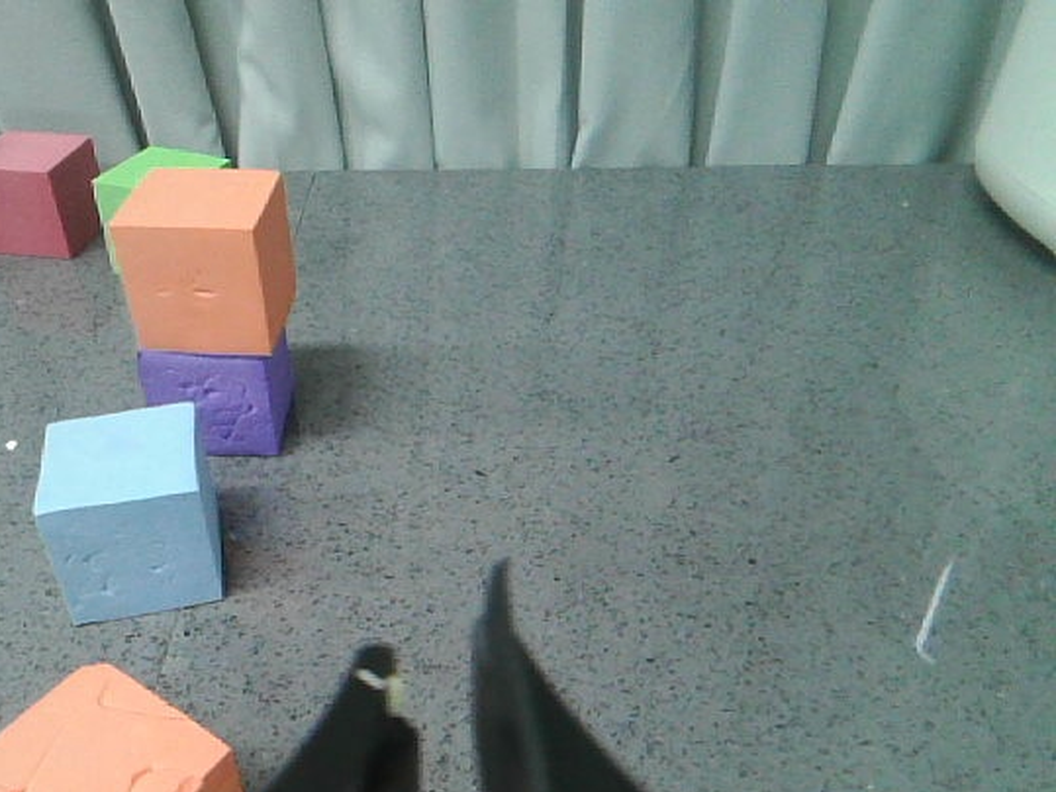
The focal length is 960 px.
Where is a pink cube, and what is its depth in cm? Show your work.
Position in the image: (30, 177)
Opposite edges: (30, 132), (30, 253)
Apparent span = 253 − 132 = 121 px
Real span ≈ 8.0 cm
Distance from the camera = focal length × real span ÷ apparent span = 960 × 8.0 ÷ 121 = 63.5 cm
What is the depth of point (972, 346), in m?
0.533
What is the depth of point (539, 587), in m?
0.399
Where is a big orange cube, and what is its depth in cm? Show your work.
Position in the image: (204, 249)
Opposite edges: (202, 169), (202, 351)
Apparent span = 351 − 169 = 182 px
Real span ≈ 8.2 cm
Distance from the camera = focal length × real span ÷ apparent span = 960 × 8.2 ÷ 182 = 43.3 cm
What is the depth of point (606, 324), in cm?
56.0
